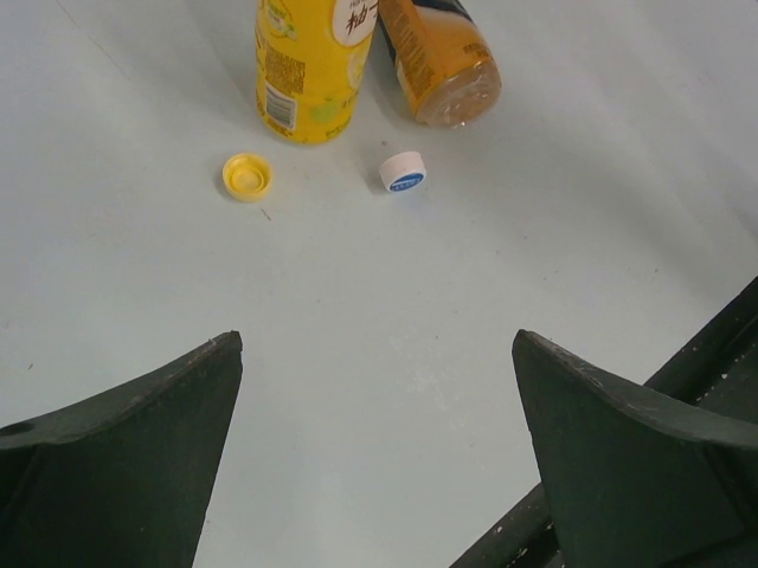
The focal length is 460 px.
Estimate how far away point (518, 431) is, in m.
0.293
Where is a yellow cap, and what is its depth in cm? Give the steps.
Location: (249, 174)
Edges: (223, 176), (272, 176)
Apparent size = 272 - 223 = 49 px
True size ≈ 3.1 cm
Depth = focal length · true size / apparent size = 460 · 3.1 / 49 = 29.1 cm
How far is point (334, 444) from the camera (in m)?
0.264
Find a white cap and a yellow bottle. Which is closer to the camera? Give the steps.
White cap: at (404, 170), depth ≈ 30.5 cm
Yellow bottle: at (312, 42), depth ≈ 24.0 cm
Depths: 24.0 < 30.5
Closer: yellow bottle
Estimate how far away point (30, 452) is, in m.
0.061
